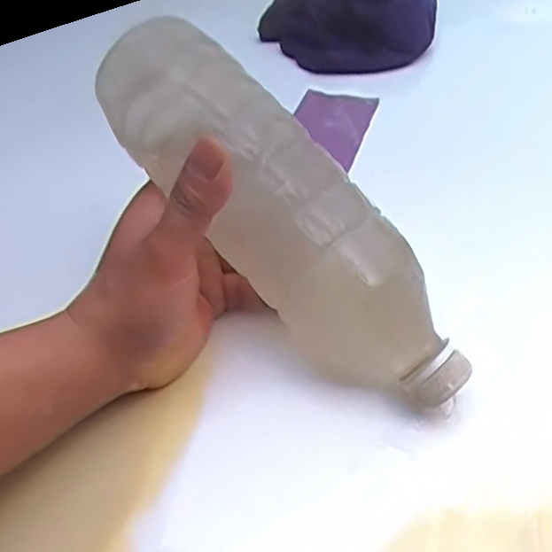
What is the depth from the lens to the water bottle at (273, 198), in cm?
29.8
